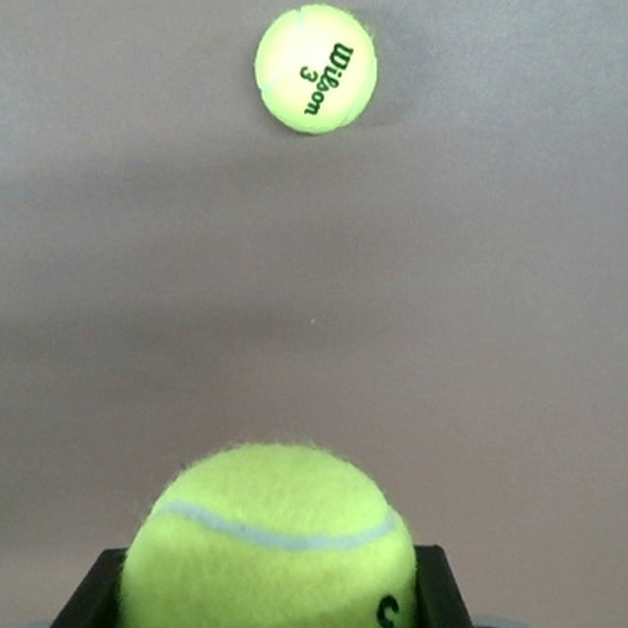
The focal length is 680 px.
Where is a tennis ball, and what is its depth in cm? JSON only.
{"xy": [268, 591], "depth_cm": 12.4}
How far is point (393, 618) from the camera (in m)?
0.130
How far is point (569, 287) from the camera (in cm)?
44.0
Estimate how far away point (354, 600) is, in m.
0.126
